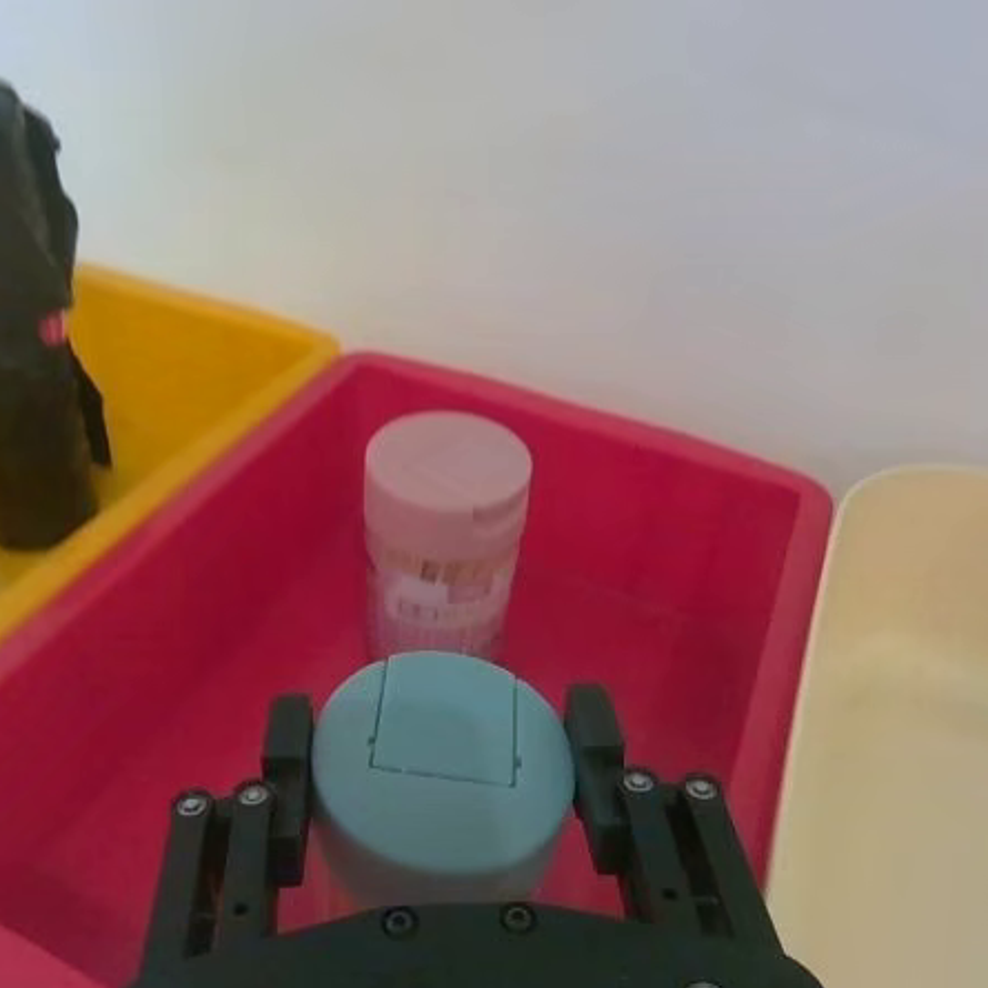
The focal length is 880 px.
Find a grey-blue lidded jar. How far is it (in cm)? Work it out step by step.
Location: (436, 782)
Opposite edges: (314, 781), (573, 771)
Size in the image = √((573 − 314)² + (781 − 771)²) = 259 px
Real size ≈ 4.7 cm
Distance = focal length × real size / size in the image = 880 × 4.7 / 259 = 16.0 cm
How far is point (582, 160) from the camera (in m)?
0.35
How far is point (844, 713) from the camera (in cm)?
29.8
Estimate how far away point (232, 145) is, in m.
0.42
